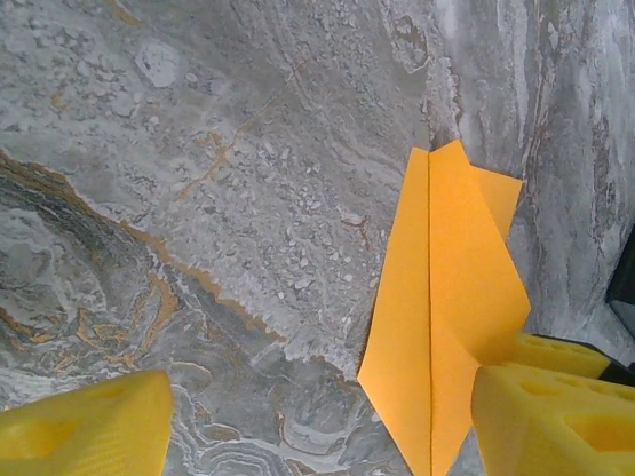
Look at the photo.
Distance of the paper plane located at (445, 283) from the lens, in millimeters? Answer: 211mm
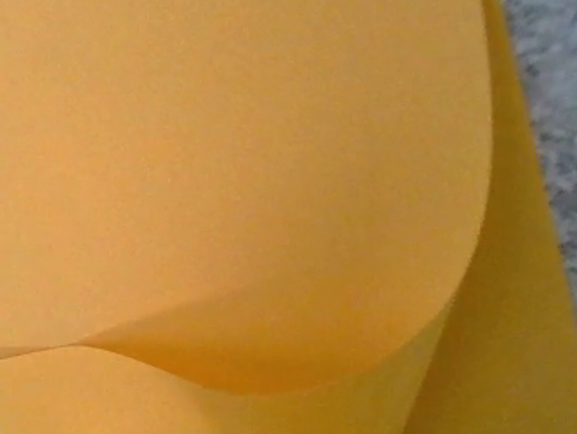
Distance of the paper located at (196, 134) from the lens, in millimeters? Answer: 78mm
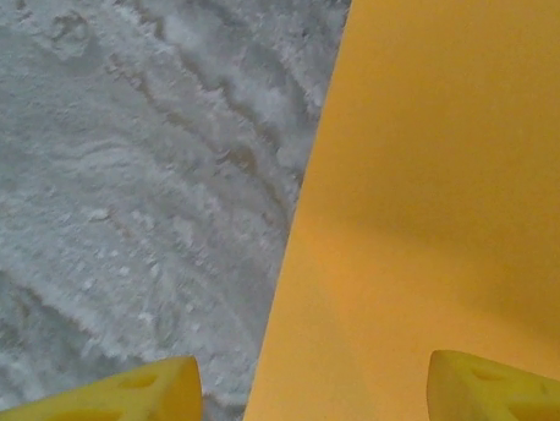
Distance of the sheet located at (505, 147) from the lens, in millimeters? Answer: 103mm
